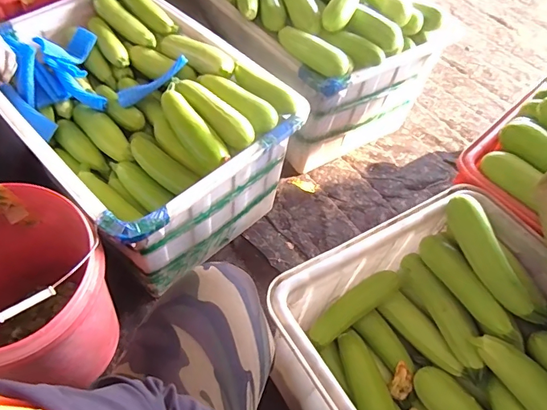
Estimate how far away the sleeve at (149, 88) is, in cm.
92.6
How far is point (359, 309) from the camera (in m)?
0.788
